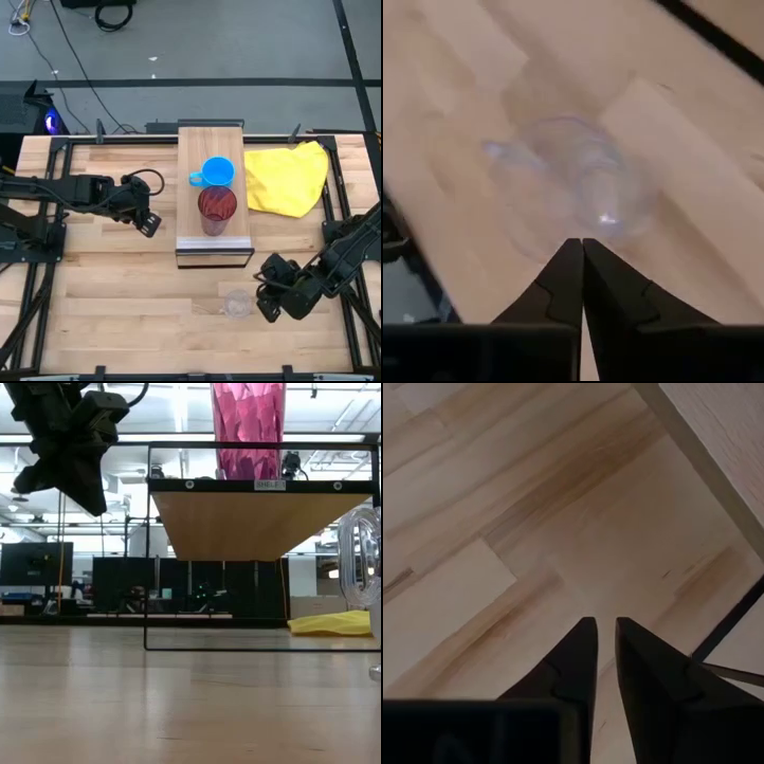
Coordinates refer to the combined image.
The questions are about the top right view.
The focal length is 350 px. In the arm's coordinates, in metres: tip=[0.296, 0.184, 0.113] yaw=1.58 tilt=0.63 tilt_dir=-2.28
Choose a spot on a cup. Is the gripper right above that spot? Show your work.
Cup: at (571, 190)
Where the gripper would land: (663, 230)
Error right in the picture: about -0.064 m
Error up in the picture: about 0.027 m
Picture right, in the arm's axes = (cos(yaw), sin(yaw)) = (cos(1.58), sin(1.58)) = (-0.009, 1.000)
Picture up, in the arm's axes = (-sin(yaw), cos(yaw)) = (-1.000, -0.009)
Move = error right * picture right + error up * picture up = -0.064 * (-0.009, 1.000) + 0.027 * (-1.000, -0.009) = (-0.026, -0.064) m
Goal = tip + move = (0.296, 0.184) + (-0.026, -0.064) = (0.270, 0.120) m
Length of the move = sqrt((-0.026)^2 + (-0.064)^2) = 0.069 m
Lined up (within 0.02 m)? 0.069 >= 0.02, so no
